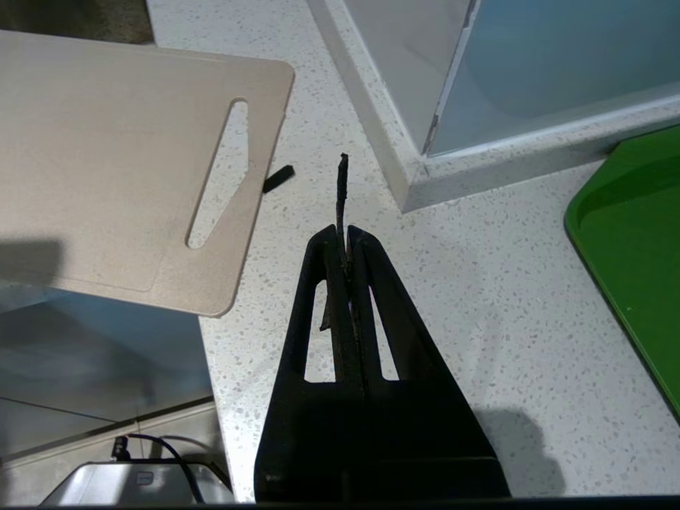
Question: Tell me the distance between the surface at x=489, y=193 and the surface at x=295, y=146. Measure in millimeters. A rough figure will do. Leave out the unit.
Answer: 163

Question: Guess how far the surface at x=489, y=193 is from the lens. Measure in millimeters. A rough figure will do. Leave out the unit.
Answer: 374

Question: Where along the depth axis is the surface at x=495, y=98, counting from the camera? Measure in millimeters. A rough figure will do. Leave out the unit.
Answer: 290

